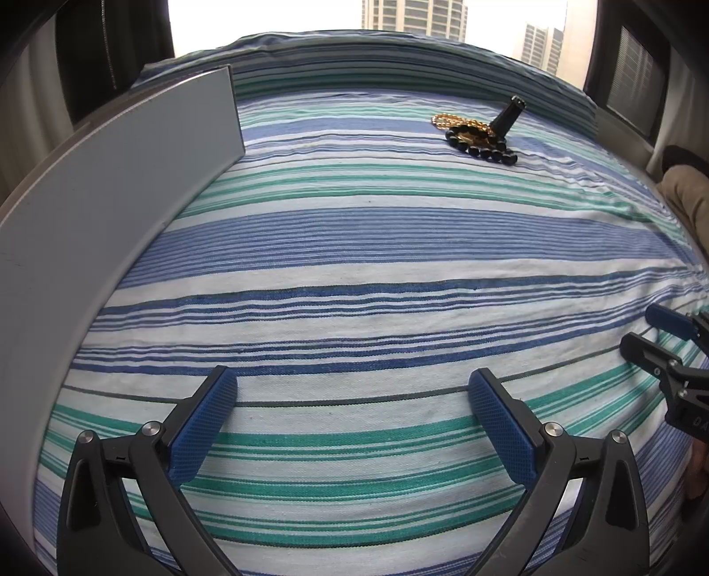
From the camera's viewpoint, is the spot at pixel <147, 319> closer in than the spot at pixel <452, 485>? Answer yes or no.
No
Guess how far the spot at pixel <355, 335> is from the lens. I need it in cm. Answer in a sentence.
The spot at pixel <355, 335> has a depth from the camera of 12.3cm.
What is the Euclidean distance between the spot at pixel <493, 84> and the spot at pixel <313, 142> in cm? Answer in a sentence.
The spot at pixel <493, 84> and the spot at pixel <313, 142> are 48.9cm apart.
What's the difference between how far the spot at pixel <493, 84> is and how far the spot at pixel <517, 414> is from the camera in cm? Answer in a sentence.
With the spot at pixel <517, 414> set to zero depth, the spot at pixel <493, 84> sits at 33.3cm.
